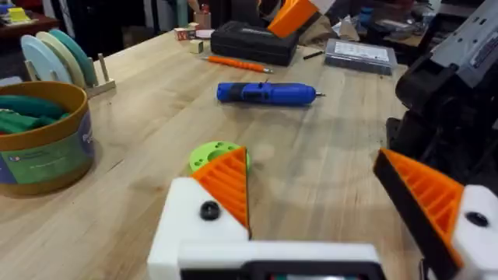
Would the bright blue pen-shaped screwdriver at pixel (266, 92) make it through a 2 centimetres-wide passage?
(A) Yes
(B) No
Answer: B
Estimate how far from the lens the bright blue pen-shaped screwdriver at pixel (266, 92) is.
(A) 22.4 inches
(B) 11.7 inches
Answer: A
